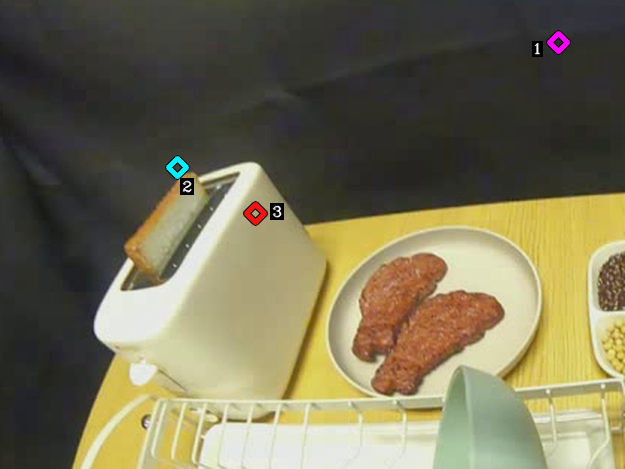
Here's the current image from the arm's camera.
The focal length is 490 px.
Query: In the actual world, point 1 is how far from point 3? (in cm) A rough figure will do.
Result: 36 cm
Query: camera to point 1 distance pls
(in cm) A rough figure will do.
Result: 43 cm
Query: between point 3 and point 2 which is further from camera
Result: point 2
